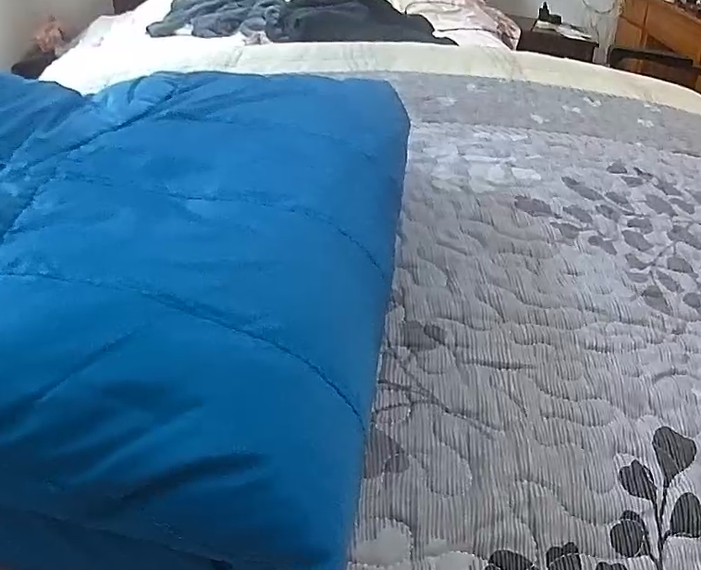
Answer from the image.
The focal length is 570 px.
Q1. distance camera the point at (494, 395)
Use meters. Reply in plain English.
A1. The point at (494, 395) appears at a camera distance of 0.263 meters.

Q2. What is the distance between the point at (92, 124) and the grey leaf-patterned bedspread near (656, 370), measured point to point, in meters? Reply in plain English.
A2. Taking depth into account, the point at (92, 124) and the grey leaf-patterned bedspread near (656, 370) are 0.317 meters apart.

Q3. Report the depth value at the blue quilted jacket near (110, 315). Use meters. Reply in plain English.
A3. From where the picture was taken, the blue quilted jacket near (110, 315) is about 0.158 meters away.

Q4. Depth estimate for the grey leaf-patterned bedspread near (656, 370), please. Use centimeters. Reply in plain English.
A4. The estimated depth of the grey leaf-patterned bedspread near (656, 370) from the camera is 27.9 centimeters.

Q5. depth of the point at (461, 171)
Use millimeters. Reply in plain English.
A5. The camera sees the point at (461, 171) at a depth of 436 millimeters.

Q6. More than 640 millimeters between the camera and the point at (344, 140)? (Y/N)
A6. N

